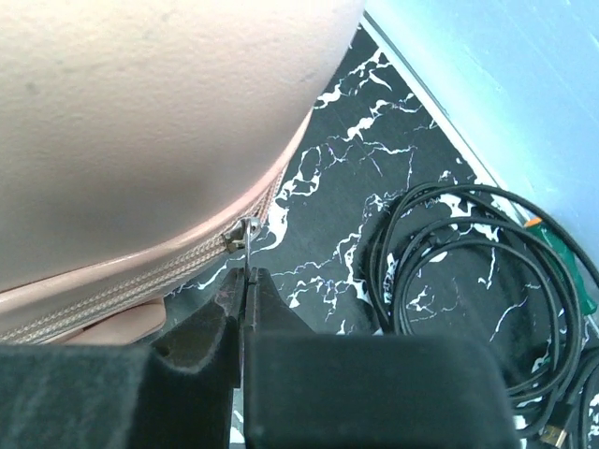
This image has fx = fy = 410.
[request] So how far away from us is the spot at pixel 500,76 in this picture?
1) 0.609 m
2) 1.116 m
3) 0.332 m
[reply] 3
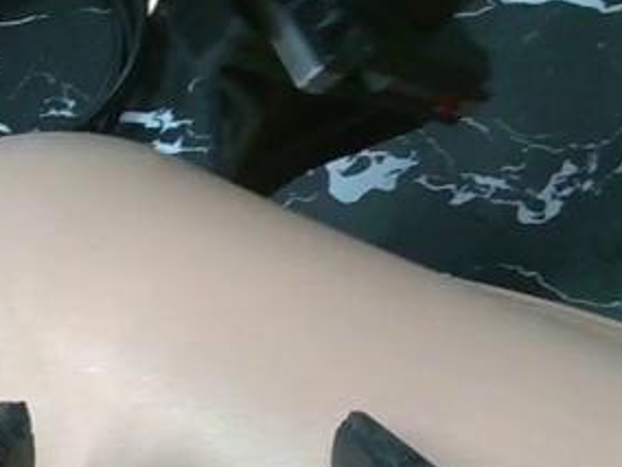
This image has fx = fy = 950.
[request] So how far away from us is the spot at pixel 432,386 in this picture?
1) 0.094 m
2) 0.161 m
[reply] 2
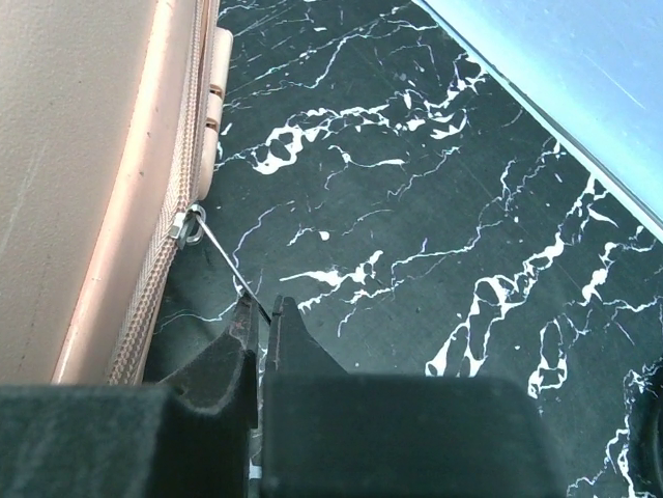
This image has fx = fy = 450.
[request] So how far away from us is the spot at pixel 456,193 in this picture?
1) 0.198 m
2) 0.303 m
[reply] 2
